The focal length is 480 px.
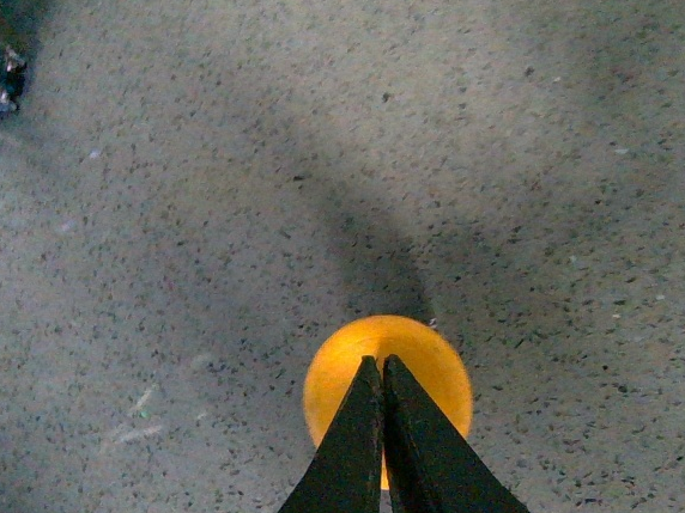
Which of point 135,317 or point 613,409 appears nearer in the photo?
point 613,409

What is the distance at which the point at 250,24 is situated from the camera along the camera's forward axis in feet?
0.719

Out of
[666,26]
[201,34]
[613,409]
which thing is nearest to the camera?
[613,409]

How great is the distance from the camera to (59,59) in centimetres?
24.4

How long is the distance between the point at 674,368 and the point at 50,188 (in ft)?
0.889

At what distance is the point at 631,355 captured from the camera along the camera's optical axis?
15.9 centimetres

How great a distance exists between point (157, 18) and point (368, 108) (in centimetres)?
12.1

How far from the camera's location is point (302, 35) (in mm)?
211

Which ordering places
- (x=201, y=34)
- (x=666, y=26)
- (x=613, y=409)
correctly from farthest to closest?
(x=201, y=34), (x=666, y=26), (x=613, y=409)

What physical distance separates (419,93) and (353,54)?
0.114 feet

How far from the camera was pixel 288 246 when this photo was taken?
0.638ft

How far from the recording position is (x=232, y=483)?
18.2 cm

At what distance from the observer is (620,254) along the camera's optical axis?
16.6cm

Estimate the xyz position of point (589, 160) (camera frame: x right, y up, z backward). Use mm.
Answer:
(91, 35, -174)

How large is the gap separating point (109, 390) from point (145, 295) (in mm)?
43

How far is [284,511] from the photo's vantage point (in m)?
0.060

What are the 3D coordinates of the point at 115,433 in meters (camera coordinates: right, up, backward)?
(-0.095, -0.074, -0.197)

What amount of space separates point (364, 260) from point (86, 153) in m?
0.147

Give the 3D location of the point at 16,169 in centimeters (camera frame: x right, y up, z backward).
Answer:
(-16.4, 4.4, -23.8)

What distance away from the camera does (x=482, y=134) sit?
18.5 centimetres

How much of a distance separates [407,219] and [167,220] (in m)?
0.106

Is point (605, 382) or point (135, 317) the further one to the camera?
point (135, 317)

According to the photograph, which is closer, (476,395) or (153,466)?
(476,395)
